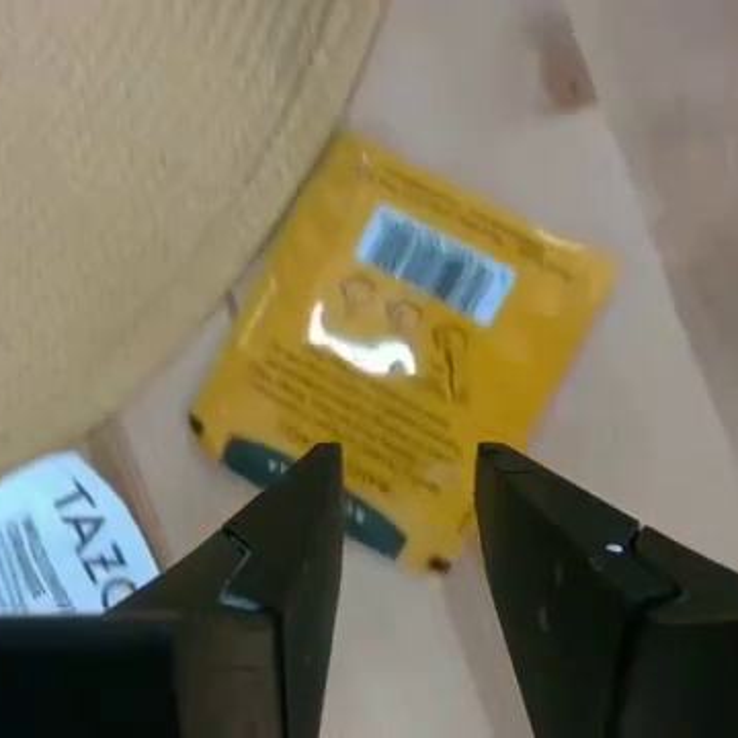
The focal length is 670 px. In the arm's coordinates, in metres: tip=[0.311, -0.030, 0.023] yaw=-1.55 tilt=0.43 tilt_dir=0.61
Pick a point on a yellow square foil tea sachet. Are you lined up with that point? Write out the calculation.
Yellow square foil tea sachet: pixel (402, 384)
Where the gripper would land: (444, 459)
Offset right in the image ≈ -0.009 m
Offset up in the image ≈ 0.015 m
Image right, in the arm's axes = (cos(yaw), sin(yaw)) = (cos(-1.55), sin(-1.55)) = (0.021, -1.000)
Image up, in the arm's axes = (-sin(yaw), cos(yaw)) = (1.000, 0.021)
Move = offset right * image right + offset up * image up = -0.009 * (0.021, -1.000) + 0.015 * (1.000, 0.021) = (0.015, 0.009) m
New position = tip + move = (0.311, -0.030) + (0.015, 0.009) = (0.326, -0.021) m
Length of the move = sqrt(0.015^2 + 0.009^2) = 0.017 m
Lined up (within 0.02 m)? 0.017 < 0.02, so yes
